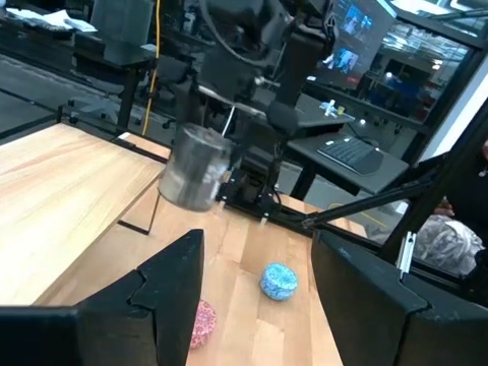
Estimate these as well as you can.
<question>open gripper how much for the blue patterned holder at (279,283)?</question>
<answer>61 mm</answer>
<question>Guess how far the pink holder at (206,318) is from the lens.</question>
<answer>Somewhere near 445 mm.</answer>
